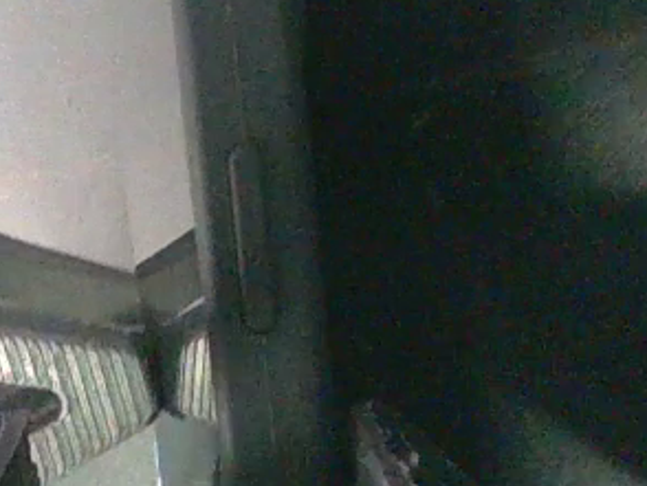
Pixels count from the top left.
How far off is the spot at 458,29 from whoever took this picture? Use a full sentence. From where the picture was taken, the spot at 458,29 is about 107 millimeters away.
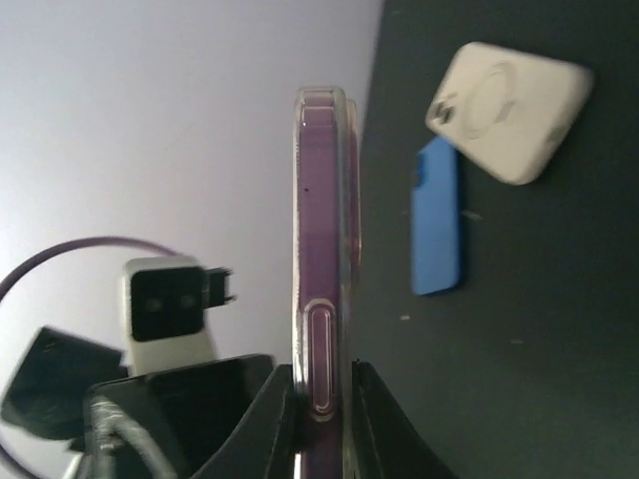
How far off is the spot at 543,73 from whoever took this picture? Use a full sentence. From where the picture was taken, the spot at 543,73 is about 259 millimeters away.
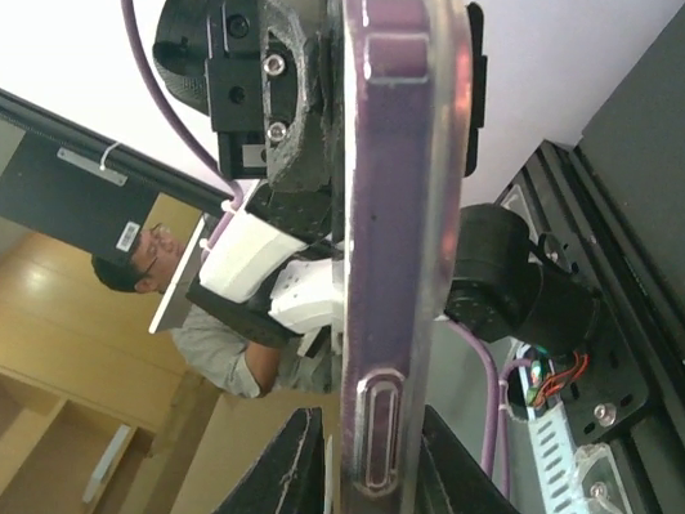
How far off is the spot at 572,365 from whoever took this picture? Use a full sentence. From where the picture was taken, the spot at 572,365 is about 386 millimeters away.
